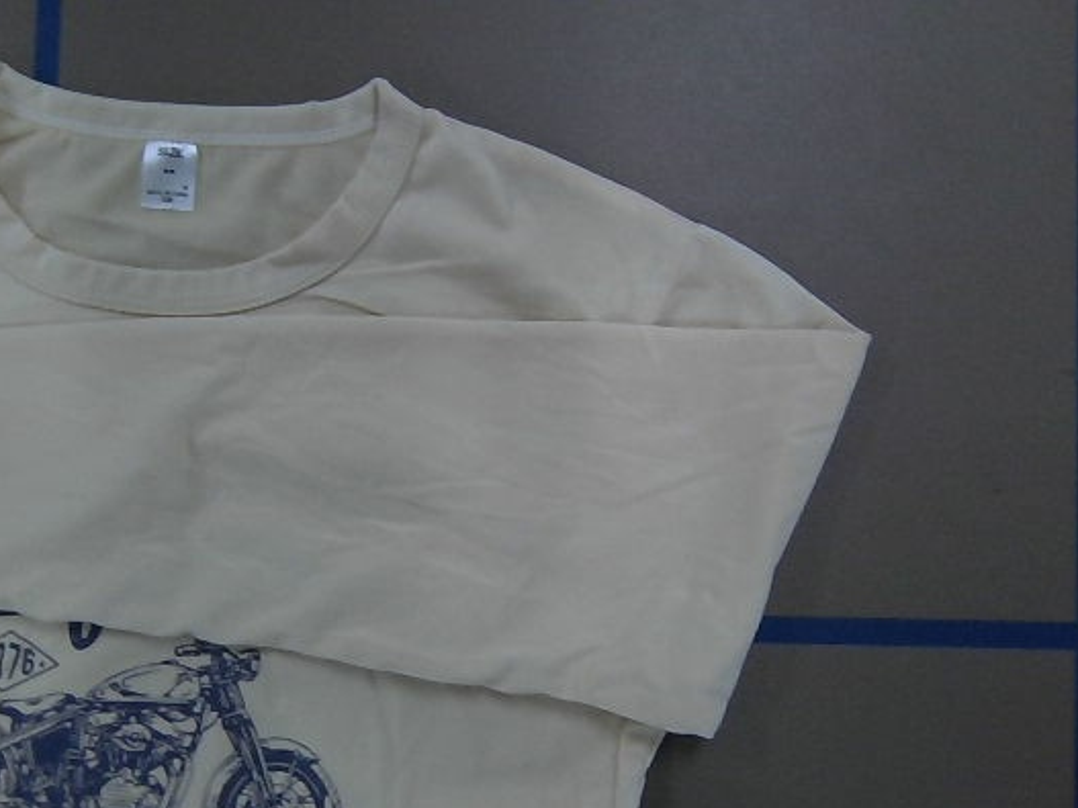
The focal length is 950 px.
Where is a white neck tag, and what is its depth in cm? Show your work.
Location: (168, 172)
Edges: (167, 210), (170, 142)
Span in the image = sqrt((170 - 167)**2 + (210 - 142)**2) = 68 px
True span ~ 2.6 cm
Depth = focal length * true span / span in the image = 950 * 2.6 / 68 = 36.3 cm
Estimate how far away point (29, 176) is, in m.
0.369
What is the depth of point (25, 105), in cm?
36.9
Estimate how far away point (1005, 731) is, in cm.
34.0
